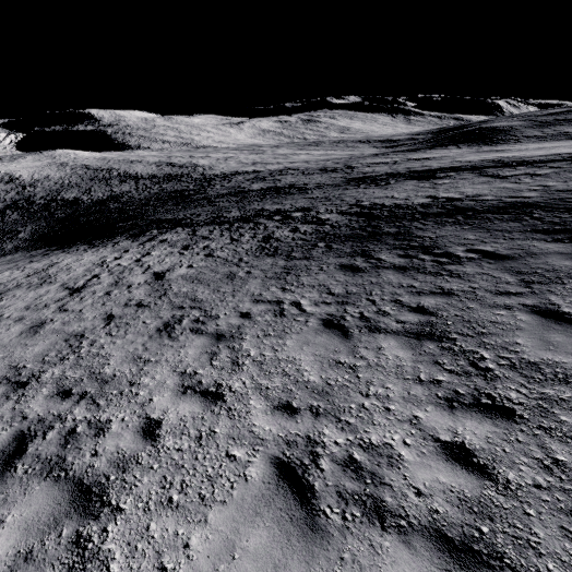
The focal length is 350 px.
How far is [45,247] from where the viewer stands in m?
41.4

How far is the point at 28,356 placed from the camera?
26.1 feet

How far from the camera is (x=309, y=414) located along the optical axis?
493 centimetres

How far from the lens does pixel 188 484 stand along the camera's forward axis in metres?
3.97

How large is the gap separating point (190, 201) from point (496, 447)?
47171 mm

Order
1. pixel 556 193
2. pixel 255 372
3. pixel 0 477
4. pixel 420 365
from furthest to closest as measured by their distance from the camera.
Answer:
pixel 556 193
pixel 255 372
pixel 420 365
pixel 0 477

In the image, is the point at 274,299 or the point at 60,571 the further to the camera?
the point at 274,299

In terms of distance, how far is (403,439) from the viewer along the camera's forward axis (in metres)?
4.26

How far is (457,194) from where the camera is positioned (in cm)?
1923

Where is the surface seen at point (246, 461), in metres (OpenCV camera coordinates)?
(-0.50, 2.19, 4.21)

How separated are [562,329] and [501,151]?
46818 mm

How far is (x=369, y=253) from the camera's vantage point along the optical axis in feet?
40.5

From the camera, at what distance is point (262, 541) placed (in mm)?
3215

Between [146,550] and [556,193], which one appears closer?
[146,550]

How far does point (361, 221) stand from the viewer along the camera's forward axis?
1773cm

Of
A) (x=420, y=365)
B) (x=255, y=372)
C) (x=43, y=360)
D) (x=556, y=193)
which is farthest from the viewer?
(x=556, y=193)

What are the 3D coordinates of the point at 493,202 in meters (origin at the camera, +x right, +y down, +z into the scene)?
(9.43, -3.74, 16.13)

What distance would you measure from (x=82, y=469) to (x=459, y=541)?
4407mm

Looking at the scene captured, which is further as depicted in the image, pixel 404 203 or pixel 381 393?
pixel 404 203

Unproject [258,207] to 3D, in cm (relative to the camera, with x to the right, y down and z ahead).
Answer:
(-243, -675, 3111)

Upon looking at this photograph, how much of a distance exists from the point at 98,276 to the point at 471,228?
50.0 ft

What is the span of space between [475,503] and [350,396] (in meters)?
2.11

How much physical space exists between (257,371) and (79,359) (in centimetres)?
417
